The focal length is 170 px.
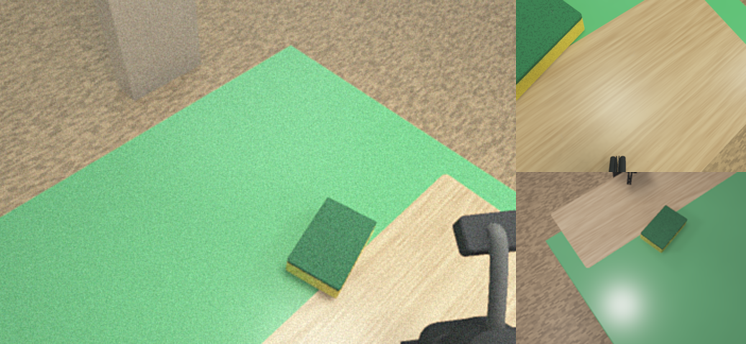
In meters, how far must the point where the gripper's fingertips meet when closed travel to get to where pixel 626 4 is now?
0.19

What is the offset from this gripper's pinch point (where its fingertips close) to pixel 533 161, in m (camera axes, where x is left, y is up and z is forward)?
(0.086, -0.014, 0.028)

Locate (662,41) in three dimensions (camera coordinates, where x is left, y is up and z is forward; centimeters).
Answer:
(-4.1, 5.8, 22.4)

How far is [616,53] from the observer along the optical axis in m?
0.21

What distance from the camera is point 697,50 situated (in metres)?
0.23

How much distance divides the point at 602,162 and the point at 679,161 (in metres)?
0.08

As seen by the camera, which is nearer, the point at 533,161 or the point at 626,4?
the point at 533,161

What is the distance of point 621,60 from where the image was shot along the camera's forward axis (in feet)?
0.69

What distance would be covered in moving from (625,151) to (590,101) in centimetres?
6.6

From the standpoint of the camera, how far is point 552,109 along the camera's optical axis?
185 millimetres

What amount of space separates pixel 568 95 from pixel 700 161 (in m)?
0.16

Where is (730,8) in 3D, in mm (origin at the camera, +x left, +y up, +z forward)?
(-146, 114, 253)

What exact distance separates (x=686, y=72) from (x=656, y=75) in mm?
40

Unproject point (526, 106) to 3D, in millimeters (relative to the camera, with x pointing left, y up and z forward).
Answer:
(110, -22, 182)

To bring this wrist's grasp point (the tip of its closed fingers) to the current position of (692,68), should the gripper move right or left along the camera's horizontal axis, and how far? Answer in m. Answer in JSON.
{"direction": "right", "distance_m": 0.088}

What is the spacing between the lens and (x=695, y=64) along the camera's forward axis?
222 millimetres

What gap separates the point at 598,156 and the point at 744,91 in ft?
0.64

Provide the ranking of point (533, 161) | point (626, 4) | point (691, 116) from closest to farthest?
point (533, 161), point (691, 116), point (626, 4)

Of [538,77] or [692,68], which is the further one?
[692,68]

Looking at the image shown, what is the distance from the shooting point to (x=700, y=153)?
195 millimetres

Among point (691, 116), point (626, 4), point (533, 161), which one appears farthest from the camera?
point (626, 4)

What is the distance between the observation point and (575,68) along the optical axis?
0.652 ft

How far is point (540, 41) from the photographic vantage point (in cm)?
17.1

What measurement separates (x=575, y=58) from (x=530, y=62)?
50 millimetres

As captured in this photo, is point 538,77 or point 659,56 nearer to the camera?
point 538,77

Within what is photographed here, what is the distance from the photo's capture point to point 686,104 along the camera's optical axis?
0.21m
